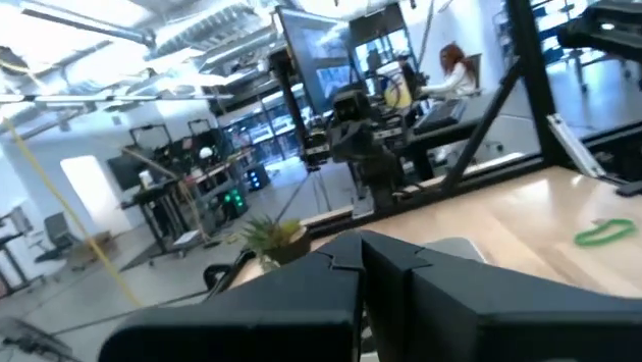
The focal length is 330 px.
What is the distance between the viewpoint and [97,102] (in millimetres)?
4714

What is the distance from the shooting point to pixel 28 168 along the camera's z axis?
4.688 meters

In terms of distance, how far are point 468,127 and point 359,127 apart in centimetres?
70.9

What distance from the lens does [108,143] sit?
189.02 inches

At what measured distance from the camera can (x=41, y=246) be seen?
4637 mm

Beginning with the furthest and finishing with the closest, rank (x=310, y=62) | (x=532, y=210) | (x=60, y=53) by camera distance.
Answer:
(x=60, y=53) → (x=310, y=62) → (x=532, y=210)

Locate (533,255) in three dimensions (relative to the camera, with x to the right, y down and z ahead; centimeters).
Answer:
(28.2, 9.9, 43.1)

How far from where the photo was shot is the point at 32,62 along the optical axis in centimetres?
405.5

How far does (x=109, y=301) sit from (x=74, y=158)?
2.308 meters

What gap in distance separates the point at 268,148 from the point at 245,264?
434.2 cm

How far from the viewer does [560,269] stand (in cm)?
38.5

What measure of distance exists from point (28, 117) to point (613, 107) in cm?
680.7

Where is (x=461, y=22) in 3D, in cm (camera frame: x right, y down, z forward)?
(166.9, -188.2, 391.3)

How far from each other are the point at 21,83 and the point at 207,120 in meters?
2.231

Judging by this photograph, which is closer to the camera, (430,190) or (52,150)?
(430,190)

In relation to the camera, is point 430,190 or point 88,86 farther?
point 88,86

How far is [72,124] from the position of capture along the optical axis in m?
4.644

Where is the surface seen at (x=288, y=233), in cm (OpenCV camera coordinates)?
(-6.5, 10.6, 67.2)

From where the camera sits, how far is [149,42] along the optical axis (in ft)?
14.531

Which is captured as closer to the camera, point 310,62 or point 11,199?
point 310,62

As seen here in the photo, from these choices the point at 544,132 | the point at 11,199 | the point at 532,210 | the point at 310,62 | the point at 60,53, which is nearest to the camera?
the point at 532,210

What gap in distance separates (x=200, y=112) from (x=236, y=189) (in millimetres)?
1306

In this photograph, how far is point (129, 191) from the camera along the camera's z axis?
4237mm
